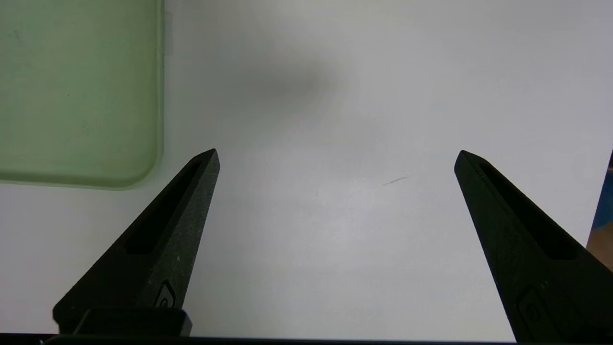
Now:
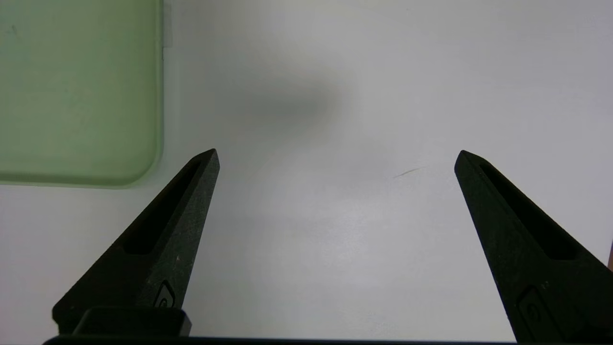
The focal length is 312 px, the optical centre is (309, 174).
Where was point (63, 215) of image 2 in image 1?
[68, 213]
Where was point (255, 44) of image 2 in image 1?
[253, 52]
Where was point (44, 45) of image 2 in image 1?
[46, 49]
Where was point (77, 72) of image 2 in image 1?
[79, 76]
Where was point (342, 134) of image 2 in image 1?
[335, 140]
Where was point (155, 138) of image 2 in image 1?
[156, 141]
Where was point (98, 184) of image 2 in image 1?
[101, 184]
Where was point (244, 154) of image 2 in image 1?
[242, 158]
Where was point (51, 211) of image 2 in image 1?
[55, 209]
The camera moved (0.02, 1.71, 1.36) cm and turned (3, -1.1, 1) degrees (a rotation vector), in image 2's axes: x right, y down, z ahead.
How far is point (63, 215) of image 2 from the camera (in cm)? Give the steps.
Match in image 1: (68, 213)
Lens distortion: small
Corrected for the turn = (68, 213) rotated by (-3, 1.1, -1) degrees = (76, 233)
Shift in y = 233 − 215 = 18 px
Pixels from centre = 233 − 174 = 59 px
Depth = (focal length × move down − pixels from centre × move ahead) ÷ shift = (312 × 1.71 − 59 × 1.36) ÷ 18 = (533.52 − 80.24) ÷ 18 = 453.28 ÷ 18 = 25.2 cm
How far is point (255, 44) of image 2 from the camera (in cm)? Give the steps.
Match in image 1: (253, 52)
Lens distortion: small
Corrected for the turn = (253, 52) rotated by (-3, 1.1, -1) degrees = (258, 72)
Shift in y = 72 − 44 = 28 px
Pixels from centre = 72 − 174 = -102 px
Depth = (focal length × move down − pixels from centre × move ahead) ÷ shift = (312 × 1.71 − (-102) × 1.36) ÷ 28 = (533.52 − (-138.72)) ÷ 28 = 672.24 ÷ 28 = 24.0 cm
